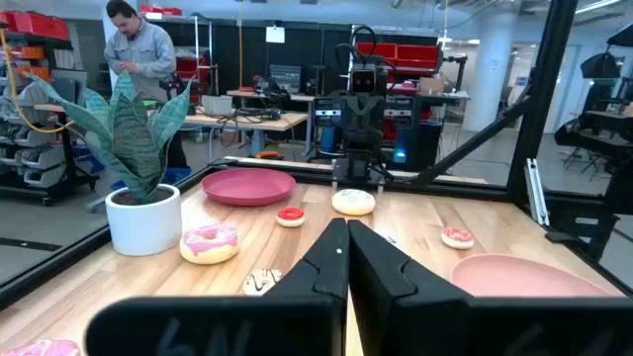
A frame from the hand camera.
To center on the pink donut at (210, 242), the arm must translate left.
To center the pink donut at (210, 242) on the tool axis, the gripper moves 15.9 centimeters left and 17.2 centimeters down.
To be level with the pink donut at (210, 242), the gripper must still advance 28.4 centimeters.
